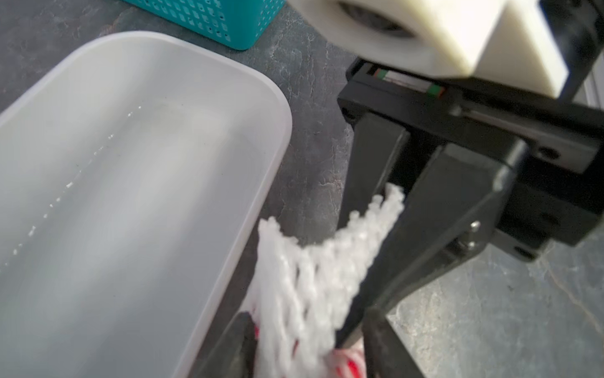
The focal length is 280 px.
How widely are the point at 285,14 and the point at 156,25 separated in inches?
5.90

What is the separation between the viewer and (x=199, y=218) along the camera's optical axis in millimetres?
224

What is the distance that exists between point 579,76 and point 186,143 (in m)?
0.251

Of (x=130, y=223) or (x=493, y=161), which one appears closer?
(x=493, y=161)

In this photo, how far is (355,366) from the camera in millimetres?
84

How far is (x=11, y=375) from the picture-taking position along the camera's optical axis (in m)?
0.175

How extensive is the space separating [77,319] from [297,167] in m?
0.184

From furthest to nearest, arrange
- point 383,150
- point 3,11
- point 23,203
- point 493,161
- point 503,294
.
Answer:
point 3,11 → point 503,294 → point 23,203 → point 383,150 → point 493,161

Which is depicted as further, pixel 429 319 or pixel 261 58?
pixel 261 58

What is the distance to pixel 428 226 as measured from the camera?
0.292ft

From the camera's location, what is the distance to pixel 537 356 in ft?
0.717

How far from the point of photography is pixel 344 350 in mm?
86

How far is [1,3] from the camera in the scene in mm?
288

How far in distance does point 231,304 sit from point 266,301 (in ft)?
0.418

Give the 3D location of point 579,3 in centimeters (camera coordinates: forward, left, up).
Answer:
(9.5, -9.9, 6.2)

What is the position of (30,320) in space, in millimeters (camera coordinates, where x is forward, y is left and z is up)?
(186, 172, -77)

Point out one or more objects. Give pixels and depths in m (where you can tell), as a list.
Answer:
- white foam net [303,281]
- white tub [73,180]: 0.215 m

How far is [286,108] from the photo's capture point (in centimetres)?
20.2
